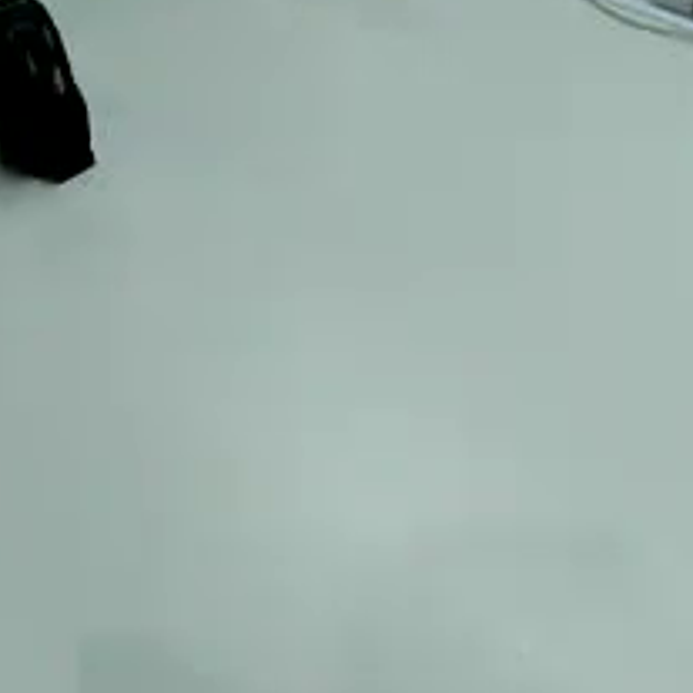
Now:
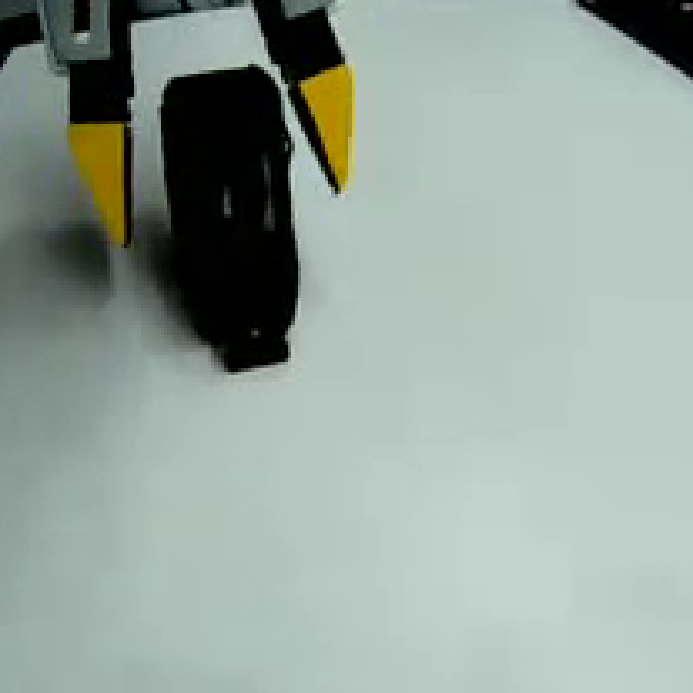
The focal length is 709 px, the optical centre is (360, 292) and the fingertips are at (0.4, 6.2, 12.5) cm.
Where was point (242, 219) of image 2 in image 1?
[43, 76]
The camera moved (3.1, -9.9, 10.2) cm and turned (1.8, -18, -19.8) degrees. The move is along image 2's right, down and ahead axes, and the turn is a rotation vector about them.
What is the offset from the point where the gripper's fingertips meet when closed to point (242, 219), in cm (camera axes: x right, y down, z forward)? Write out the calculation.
Match in image 1: (43, 76)
Lens distortion: too large to triangulate
Depth ≈ 24.2 cm
Right of the camera = (x - centre x) × depth / focal length = (242 - 360) × 24.2 / 709 = -4.0 cm
Down from the camera = (y - centre y) × depth / focal length = (219 - 292) × 24.2 / 709 = -2.5 cm
Offset = (right, down, depth) - fingertips = (-4.0, -2.5, 24.2) - (0.4, 6.2, 12.5) = (-4.4, -8.7, 11.7) cm
Between the fingers? no
